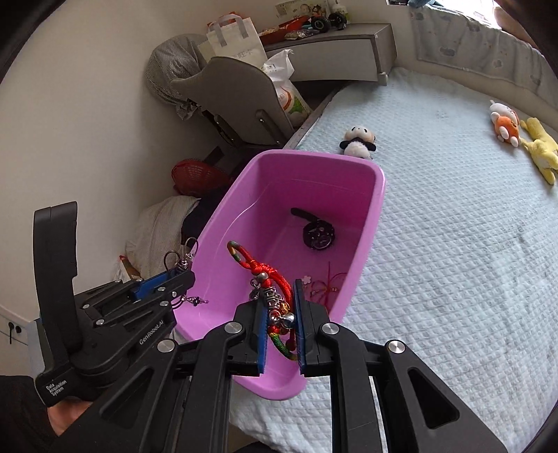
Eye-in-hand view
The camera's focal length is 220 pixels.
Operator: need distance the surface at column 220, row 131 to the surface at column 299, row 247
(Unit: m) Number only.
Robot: 0.890
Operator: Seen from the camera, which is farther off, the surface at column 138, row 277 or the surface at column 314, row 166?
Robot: surface at column 138, row 277
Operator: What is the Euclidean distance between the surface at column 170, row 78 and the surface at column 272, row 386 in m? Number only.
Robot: 1.094
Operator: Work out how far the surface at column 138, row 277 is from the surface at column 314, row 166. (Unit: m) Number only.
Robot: 0.994
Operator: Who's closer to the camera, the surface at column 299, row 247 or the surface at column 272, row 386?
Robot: surface at column 272, row 386
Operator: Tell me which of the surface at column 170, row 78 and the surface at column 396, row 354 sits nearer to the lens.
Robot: surface at column 396, row 354
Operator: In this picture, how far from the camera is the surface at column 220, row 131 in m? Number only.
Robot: 1.026
